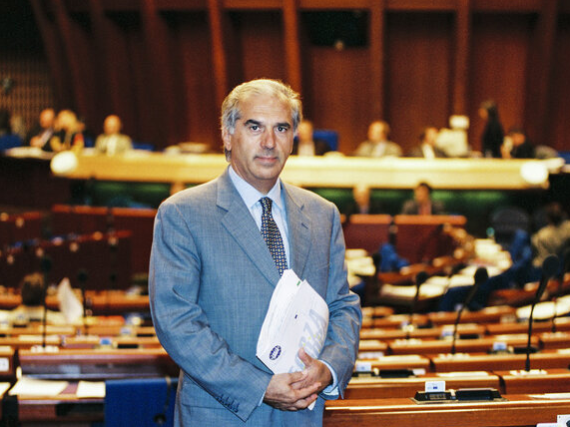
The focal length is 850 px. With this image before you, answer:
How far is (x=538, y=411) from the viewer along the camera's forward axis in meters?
2.26

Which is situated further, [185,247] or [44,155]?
[44,155]

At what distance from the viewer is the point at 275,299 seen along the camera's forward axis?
6.79 feet

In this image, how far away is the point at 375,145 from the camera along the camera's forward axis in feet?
35.2

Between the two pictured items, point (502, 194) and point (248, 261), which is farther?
point (502, 194)

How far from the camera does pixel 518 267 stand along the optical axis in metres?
6.72

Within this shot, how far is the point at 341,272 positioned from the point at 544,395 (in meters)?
0.66

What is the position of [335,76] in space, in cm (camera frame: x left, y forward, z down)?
(-85, 1438, -230)

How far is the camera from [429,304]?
617cm

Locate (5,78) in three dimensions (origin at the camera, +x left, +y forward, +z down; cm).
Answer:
(578, 1770, -280)

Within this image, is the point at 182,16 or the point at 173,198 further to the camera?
the point at 182,16

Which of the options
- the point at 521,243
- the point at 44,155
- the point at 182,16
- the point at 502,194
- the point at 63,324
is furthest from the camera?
the point at 182,16

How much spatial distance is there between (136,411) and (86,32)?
1324 centimetres

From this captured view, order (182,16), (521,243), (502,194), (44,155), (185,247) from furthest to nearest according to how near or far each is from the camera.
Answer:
(182,16) > (44,155) > (502,194) > (521,243) > (185,247)

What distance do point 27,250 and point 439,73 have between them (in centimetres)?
856

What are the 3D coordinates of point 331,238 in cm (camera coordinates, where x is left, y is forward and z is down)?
(-13, 236, 7)

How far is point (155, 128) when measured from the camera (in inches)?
591

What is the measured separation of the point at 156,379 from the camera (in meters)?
3.04

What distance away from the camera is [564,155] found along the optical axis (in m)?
13.9

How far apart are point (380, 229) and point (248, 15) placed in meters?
6.69

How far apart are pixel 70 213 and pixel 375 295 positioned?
187 inches

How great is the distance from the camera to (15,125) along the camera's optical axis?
16032mm

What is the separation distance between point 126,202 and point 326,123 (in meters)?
5.55
